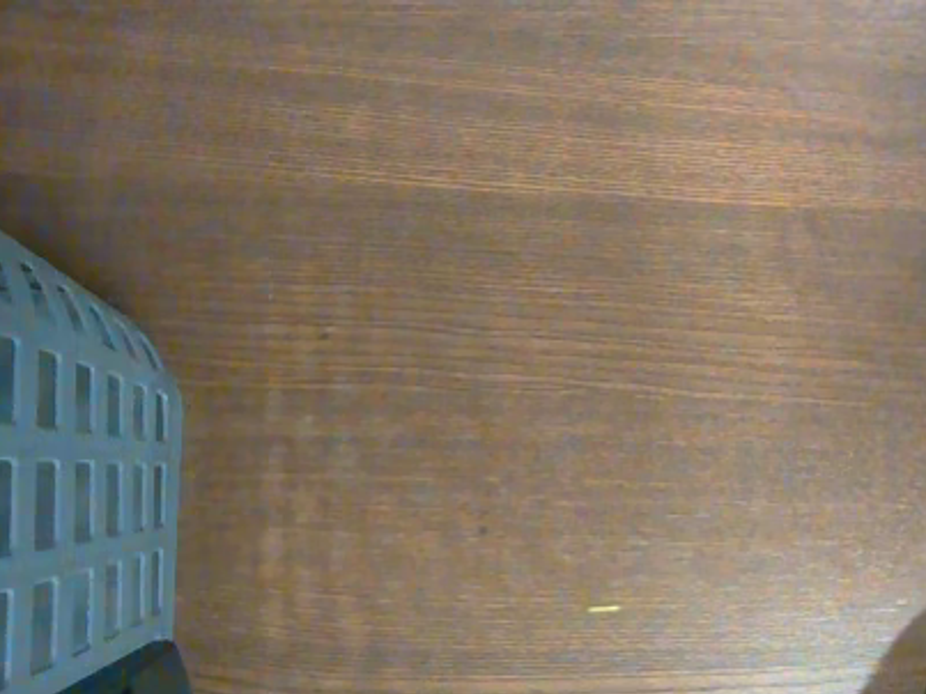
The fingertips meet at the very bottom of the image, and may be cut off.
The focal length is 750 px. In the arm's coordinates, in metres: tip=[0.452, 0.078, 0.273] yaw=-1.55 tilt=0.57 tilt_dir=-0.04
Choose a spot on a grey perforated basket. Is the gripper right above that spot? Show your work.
Grey perforated basket: at (3, 398)
Spot straight below the gripper: (539, 545)
Error right in the picture ≈ -0.149 m
Error up in the picture ≈ 0.048 m
Picture right, in the arm's axes = (cos(yaw), sin(yaw)) = (cos(-1.55), sin(-1.55)) = (0.021, -1.000)
Picture up, in the arm's axes = (-sin(yaw), cos(yaw)) = (1.000, 0.021)
Move = error right · picture right + error up · picture up = -0.149 · (0.021, -1.000) + 0.048 · (1.000, 0.021) = (0.045, 0.150) m
New position = tip + move = (0.452, 0.078) + (0.045, 0.150) = (0.497, 0.228) m
Distance to move = √(0.045² + 0.150²) = 0.157 m
Lined up (within 0.02 m)? 0.157 ≥ 0.02, so no
